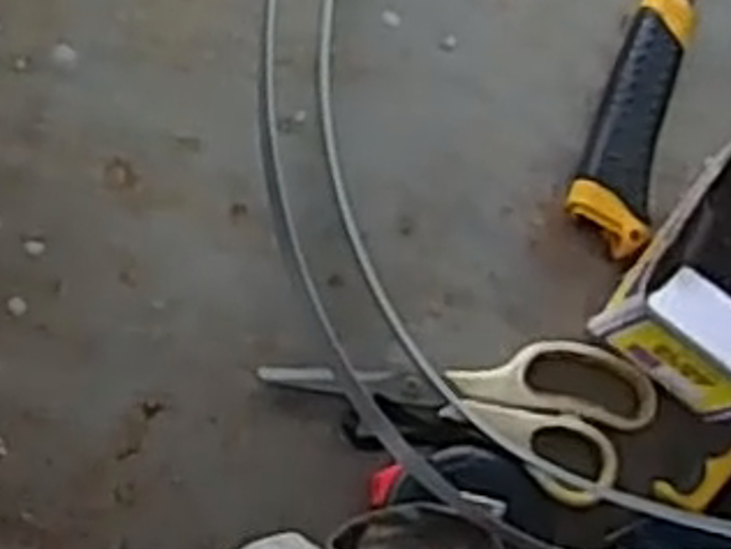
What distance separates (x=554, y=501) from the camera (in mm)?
690

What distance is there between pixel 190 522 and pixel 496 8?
0.302 meters

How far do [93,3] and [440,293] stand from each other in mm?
221

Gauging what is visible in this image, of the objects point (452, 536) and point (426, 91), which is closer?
point (452, 536)

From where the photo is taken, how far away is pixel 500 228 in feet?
2.419

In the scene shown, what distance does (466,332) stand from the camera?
71.8cm

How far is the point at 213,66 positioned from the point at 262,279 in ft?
0.353

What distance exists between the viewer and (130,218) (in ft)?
2.316

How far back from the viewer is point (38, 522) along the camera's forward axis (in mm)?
672

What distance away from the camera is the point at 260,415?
27.23 inches

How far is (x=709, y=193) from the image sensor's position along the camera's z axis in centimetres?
67.8

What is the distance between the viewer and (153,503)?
67.9 centimetres

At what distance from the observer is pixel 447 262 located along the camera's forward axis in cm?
72.7

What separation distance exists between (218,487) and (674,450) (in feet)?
0.754

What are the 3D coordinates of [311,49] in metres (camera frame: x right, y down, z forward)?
(-0.027, -0.109, 0.722)

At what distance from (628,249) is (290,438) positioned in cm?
19.1

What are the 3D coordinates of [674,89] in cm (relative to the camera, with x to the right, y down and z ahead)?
(15.5, -9.2, 75.4)

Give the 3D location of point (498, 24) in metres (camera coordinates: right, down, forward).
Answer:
(0.067, -0.125, 0.755)

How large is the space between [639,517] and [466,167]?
0.632ft
